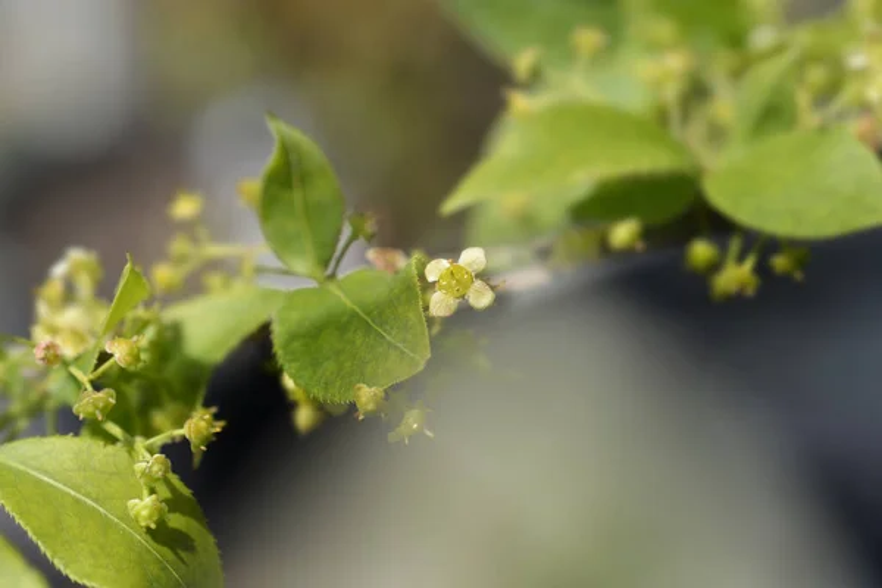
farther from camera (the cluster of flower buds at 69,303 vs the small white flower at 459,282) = the cluster of flower buds
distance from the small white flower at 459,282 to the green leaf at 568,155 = 4 cm
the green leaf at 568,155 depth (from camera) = 22 cm
